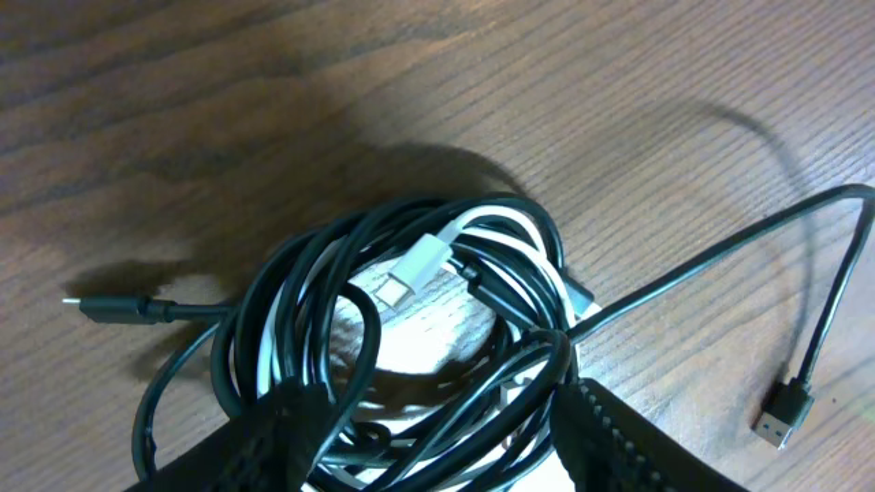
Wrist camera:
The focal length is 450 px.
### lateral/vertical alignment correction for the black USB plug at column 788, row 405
That's 17.3 cm to the right and 9.4 cm down.

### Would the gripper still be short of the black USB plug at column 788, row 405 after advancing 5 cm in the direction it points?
Yes.

